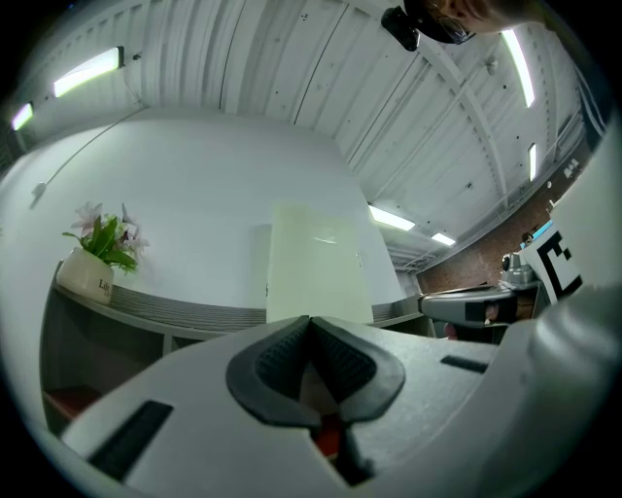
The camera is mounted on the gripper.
What depth does the camera see the surface at (327, 138) at in m?

1.31 meters or so.

From this vantage point, how far off is the surface at (429, 239) in m?

The camera is 3.46 meters from the surface at (429, 239).

Which is closer to the camera if you compare the surface at (380, 149) and the surface at (373, 258)?

The surface at (373, 258) is closest.

Identify the one closer to the camera: the surface at (204, 209) or the surface at (283, 182).

Pretty sure it's the surface at (204, 209).

I want to know how far the surface at (381, 226) is from the camera. [m]

Roughly 2.88 meters from the viewpoint.

dist the surface at (380, 149) to the surface at (429, 239) in m?

About 3.27 meters.

Say how far the surface at (283, 182) is from the surface at (327, 138). [m]

That's roughly 1.13 meters.

